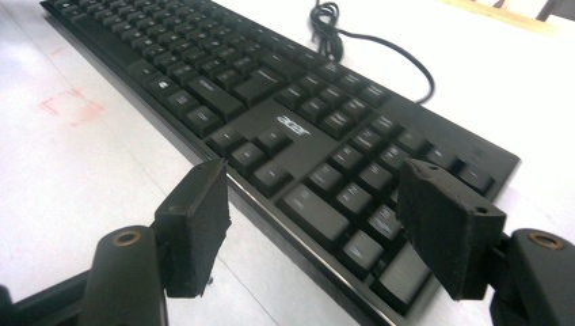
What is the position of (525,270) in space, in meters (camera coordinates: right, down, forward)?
(0.046, 0.021, 0.057)

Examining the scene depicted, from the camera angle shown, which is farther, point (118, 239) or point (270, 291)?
point (270, 291)

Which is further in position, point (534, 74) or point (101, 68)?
point (534, 74)

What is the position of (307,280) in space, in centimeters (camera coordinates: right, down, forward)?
(1.0, 5.6, 14.1)

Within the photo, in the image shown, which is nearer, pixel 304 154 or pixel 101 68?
pixel 304 154

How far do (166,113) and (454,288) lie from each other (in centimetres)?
18.5

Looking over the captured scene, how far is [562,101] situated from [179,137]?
1.010 ft

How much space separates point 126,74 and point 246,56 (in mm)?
92

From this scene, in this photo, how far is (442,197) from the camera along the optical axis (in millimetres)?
77

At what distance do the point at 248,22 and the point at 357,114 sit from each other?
0.147 metres

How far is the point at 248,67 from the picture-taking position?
21.9 centimetres

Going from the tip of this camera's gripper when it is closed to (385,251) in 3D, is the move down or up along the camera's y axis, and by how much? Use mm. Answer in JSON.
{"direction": "down", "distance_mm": 34}

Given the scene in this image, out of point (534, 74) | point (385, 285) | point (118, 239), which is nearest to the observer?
point (118, 239)

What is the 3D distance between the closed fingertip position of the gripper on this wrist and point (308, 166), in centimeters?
5.3

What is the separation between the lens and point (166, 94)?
202 mm

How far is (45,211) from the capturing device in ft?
0.533

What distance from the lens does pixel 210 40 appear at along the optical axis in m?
0.245

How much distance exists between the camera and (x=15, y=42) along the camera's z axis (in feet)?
0.910

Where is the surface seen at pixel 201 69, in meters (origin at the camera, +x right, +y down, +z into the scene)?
(-0.064, -0.069, 0.221)

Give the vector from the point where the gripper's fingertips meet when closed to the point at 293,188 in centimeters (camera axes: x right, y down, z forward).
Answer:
(-0.5, 0.7, 4.3)

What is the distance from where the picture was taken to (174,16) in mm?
272

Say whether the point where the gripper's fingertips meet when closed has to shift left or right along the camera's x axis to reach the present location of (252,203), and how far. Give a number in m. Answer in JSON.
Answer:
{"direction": "left", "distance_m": 0.027}

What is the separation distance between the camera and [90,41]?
0.256 meters

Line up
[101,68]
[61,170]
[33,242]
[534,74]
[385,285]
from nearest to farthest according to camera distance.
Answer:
[385,285] → [33,242] → [61,170] → [101,68] → [534,74]

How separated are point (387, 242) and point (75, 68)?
283 millimetres

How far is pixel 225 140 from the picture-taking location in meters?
0.173

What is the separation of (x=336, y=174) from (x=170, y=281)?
0.349 ft
